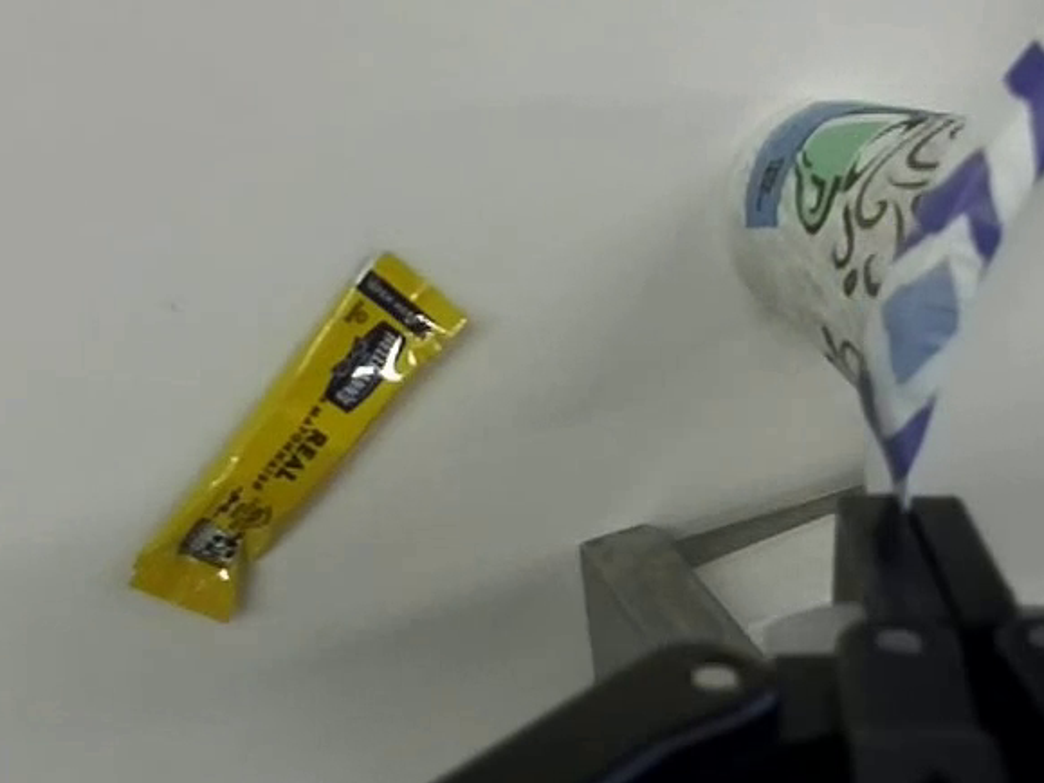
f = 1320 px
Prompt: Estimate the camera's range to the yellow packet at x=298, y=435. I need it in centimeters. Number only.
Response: 34.7

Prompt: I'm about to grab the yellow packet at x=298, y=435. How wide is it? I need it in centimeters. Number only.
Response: 2.7

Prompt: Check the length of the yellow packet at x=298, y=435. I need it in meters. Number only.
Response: 0.110

